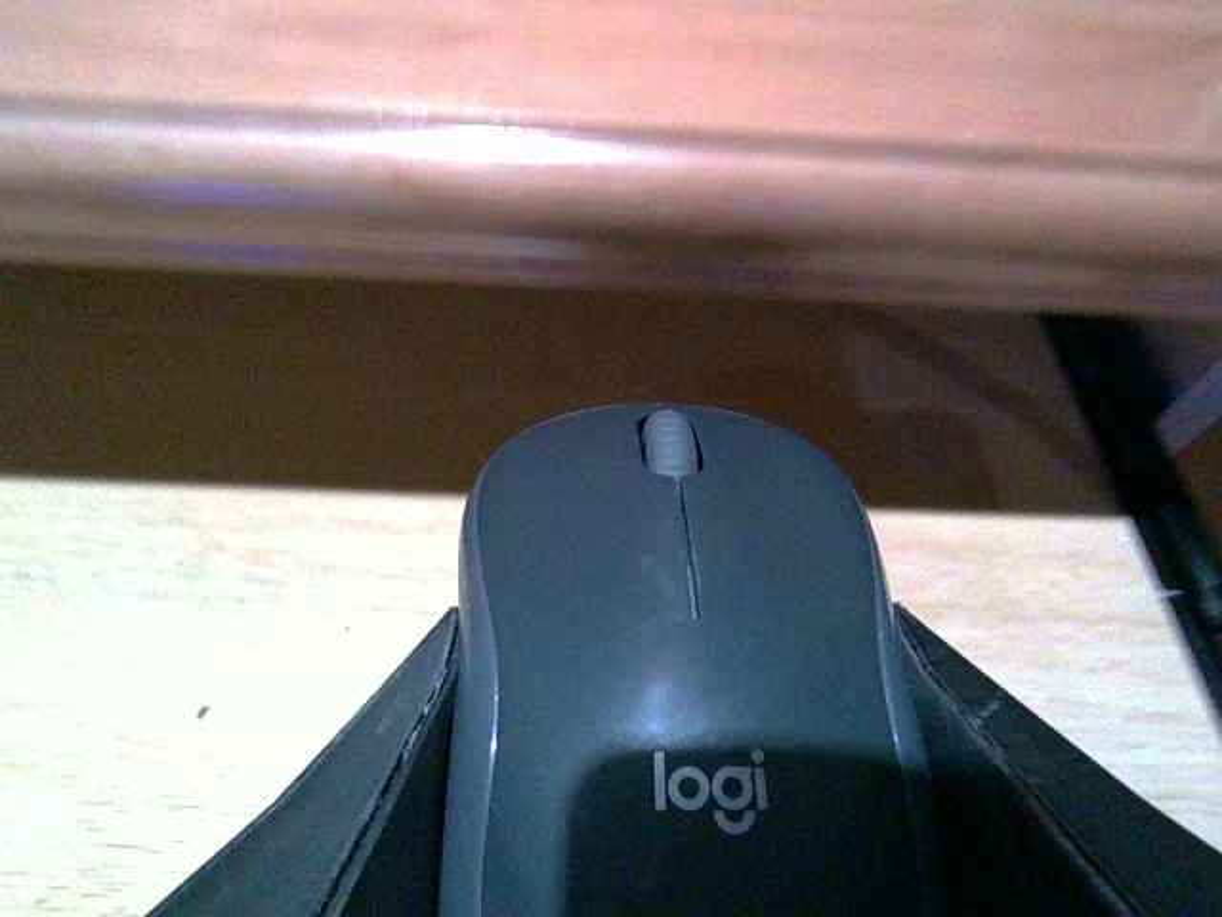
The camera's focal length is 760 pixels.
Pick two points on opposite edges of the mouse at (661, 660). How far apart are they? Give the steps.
Actual size ≈ 5.0 cm
Edges: (459, 660), (900, 660)
Apparent size = 900 - 459 = 441 px
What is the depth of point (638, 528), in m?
0.092
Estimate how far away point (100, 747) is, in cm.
13.1
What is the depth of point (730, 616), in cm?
8.4
